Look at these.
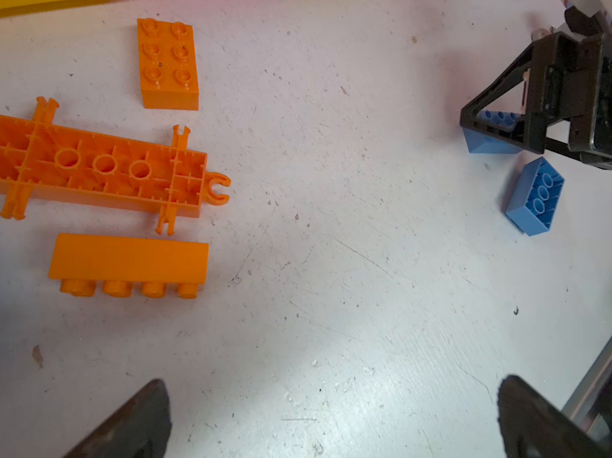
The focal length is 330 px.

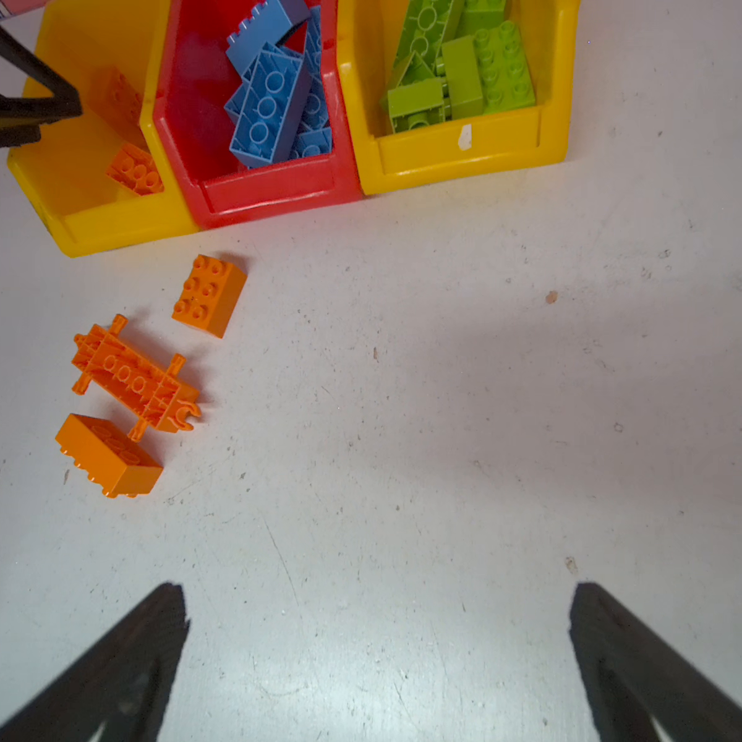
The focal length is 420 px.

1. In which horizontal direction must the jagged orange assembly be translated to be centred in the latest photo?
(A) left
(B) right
(B)
